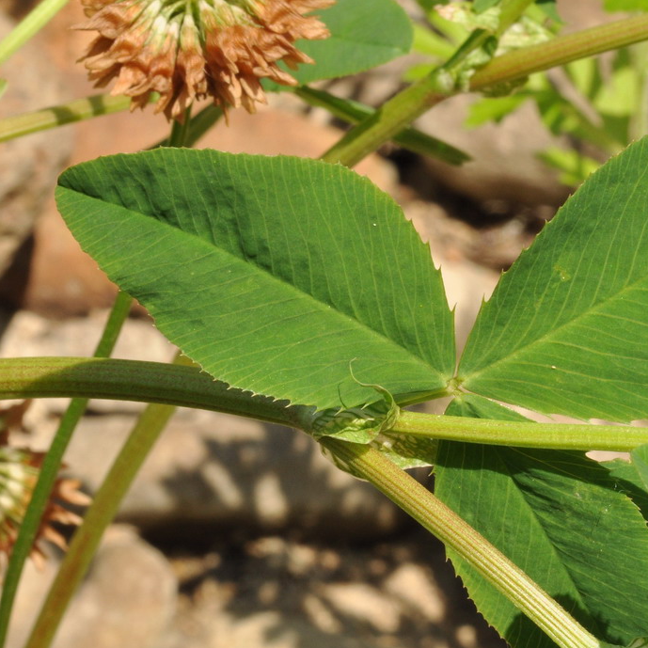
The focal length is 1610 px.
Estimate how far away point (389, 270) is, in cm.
11.1
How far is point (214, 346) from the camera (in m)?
0.11
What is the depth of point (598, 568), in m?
0.11
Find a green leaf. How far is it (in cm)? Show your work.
Location: (269, 272)
Edge pixels: (59, 177), (450, 351)
Span in the image = sqrt((450 - 59)^2 + (351 - 177)^2) = 428 px
True span ≈ 2.9 cm
Depth = focal length * true span / span in the image = 1610 * 2.9 / 428 = 10.9 cm
